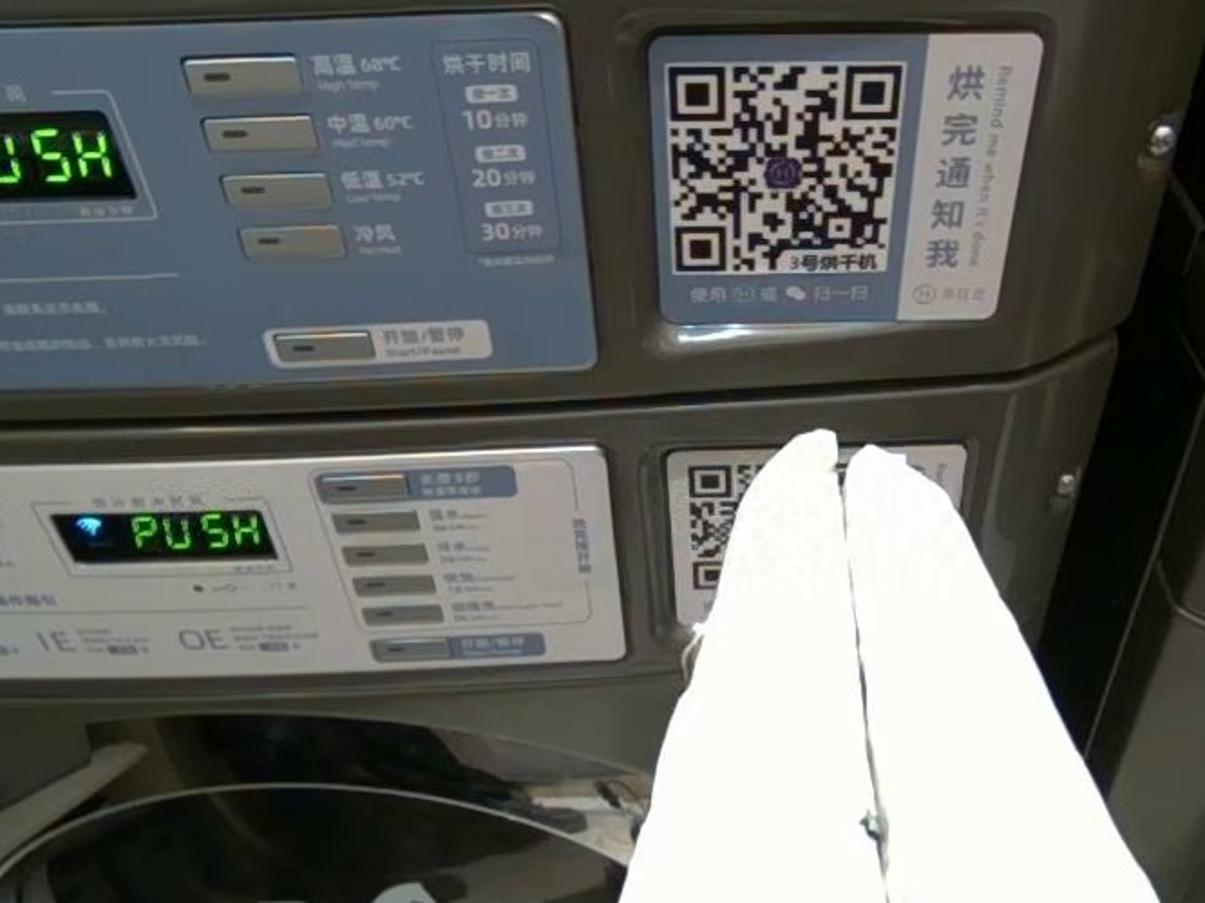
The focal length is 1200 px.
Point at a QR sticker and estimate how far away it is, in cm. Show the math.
Pixel: (782, 127)
Opposite edges: (672, 167), (898, 167)
Apparent size = 898 - 672 = 226 px
Actual size ~ 6.0 cm
Distance from the camera = focal length * actual size / apparent size = 1200 * 6.0 / 226 = 31.9 cm
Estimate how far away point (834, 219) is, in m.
0.329
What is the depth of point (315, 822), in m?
0.556
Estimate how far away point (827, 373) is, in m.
0.365
